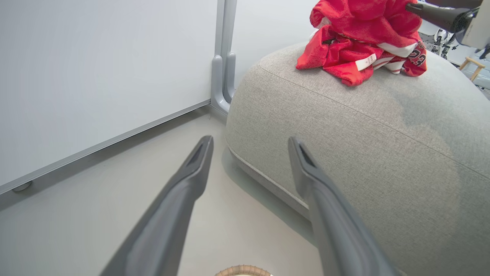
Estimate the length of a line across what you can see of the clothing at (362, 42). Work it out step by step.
Physical span: about 19.3 cm
Edges: (308, 42), (422, 42)
Span in pixels = 422 - 308 = 114 px
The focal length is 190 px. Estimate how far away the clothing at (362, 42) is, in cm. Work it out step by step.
Depth = focal length * physical span / span in pixels = 190 * 19.3 / 114 = 32.2 cm
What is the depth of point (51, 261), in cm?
32.2
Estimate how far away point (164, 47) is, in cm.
47.0
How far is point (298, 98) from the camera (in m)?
0.32
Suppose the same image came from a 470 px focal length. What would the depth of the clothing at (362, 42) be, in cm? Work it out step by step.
Depth = focal length * physical span / span in pixels = 470 * 19.3 / 114 = 79.6 cm
